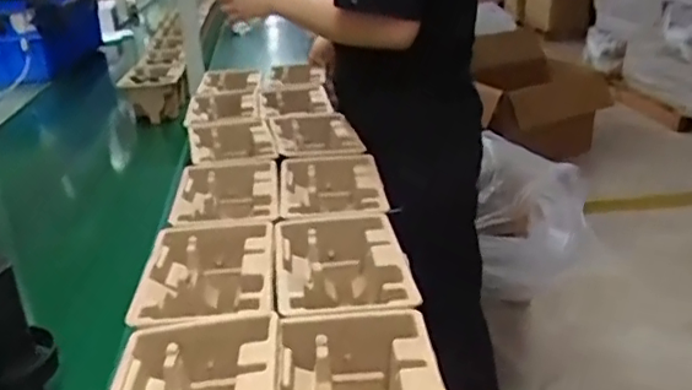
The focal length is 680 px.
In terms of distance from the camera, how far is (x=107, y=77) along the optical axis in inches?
92.77

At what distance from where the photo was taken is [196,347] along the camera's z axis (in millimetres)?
671

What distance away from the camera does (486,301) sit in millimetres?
1528

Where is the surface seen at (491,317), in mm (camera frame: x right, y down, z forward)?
(334, 281, 1570)

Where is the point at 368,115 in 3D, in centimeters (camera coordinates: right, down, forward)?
(3.9, -13.7, 118.2)

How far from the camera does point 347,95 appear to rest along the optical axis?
1171mm

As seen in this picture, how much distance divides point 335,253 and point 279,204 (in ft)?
0.33

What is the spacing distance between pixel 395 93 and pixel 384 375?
52.8 cm

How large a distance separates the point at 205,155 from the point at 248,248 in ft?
1.20

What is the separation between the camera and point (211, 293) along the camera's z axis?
83.2 cm

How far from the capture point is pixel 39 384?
2.414 feet

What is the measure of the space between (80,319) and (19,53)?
0.75m

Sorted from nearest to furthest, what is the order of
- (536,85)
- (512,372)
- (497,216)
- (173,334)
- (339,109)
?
(173,334), (339,109), (497,216), (512,372), (536,85)

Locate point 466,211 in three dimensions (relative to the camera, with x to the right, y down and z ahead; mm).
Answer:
(229, 31, 1292)

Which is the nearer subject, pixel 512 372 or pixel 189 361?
pixel 189 361

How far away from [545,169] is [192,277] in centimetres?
97.2

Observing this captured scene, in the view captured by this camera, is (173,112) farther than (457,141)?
Yes

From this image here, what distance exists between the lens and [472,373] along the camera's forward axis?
165.8 cm

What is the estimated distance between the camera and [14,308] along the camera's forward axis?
0.70 meters

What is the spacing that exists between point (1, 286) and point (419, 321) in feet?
1.37

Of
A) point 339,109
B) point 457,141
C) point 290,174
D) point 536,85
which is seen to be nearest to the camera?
point 290,174

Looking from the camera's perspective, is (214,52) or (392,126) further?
(214,52)

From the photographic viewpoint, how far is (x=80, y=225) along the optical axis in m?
1.97
